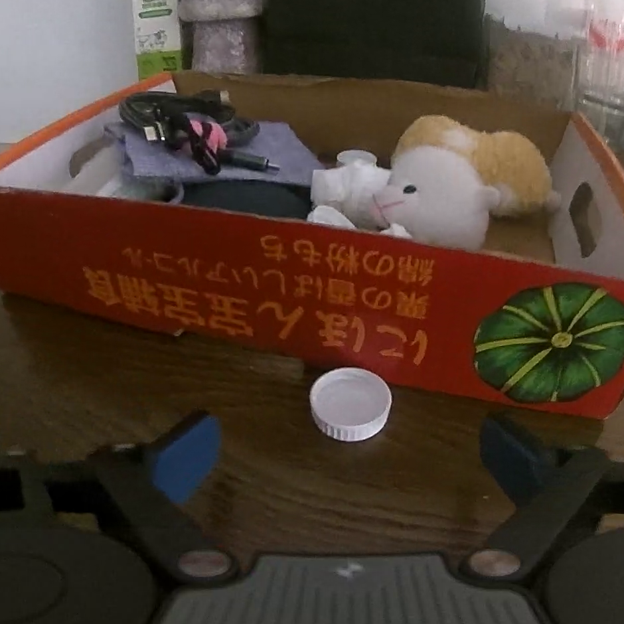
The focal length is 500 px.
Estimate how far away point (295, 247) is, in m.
0.166
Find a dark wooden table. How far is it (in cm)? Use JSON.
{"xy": [19, 419], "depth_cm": 17.4}
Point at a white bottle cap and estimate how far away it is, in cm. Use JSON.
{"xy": [351, 405], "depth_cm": 18.4}
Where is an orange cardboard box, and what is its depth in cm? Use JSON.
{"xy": [243, 279], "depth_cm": 18.1}
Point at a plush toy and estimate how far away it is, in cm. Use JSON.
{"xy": [457, 188], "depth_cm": 24.9}
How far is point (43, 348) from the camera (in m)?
0.209
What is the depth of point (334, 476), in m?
0.168
